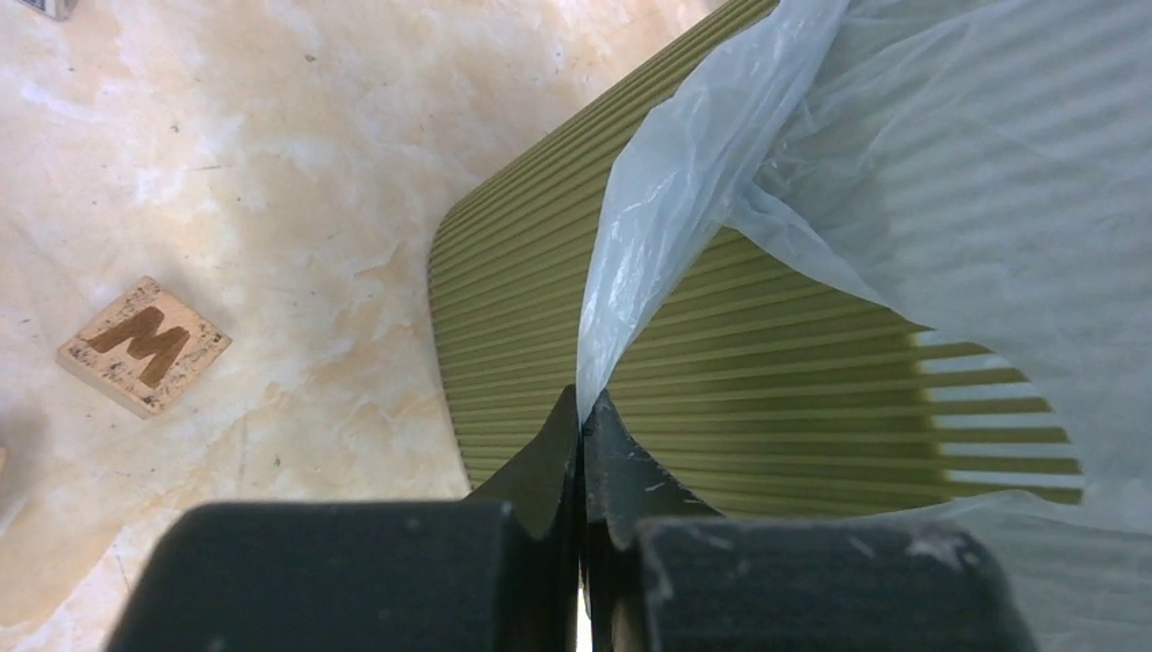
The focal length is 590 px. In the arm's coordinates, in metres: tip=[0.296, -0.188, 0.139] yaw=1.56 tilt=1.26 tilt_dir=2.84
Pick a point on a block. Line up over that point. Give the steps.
Block: at (150, 345)
Going straight down, the gripper lands at: (380, 437)
Offset right in the picture ≈ -0.084 m
Offset up in the picture ≈ 0.017 m
Picture right, in the arm's axes = (cos(yaw), sin(yaw)) = (cos(1.56), sin(1.56)) = (0.011, 1.000)
Picture up, in the arm's axes = (-sin(yaw), cos(yaw)) = (-1.000, 0.011)
Move = offset right · picture right + offset up · picture up = -0.084 · (0.011, 1.000) + 0.017 · (-1.000, 0.011) = (-0.018, -0.084) m
Goal = tip + move = (0.296, -0.188) + (-0.018, -0.084) = (0.278, -0.272) m
Distance to move = √((-0.018)² + (-0.084)²) = 0.086 m
Lined up to begin with (within 0.02 m)? 0.086 ≥ 0.02, so no
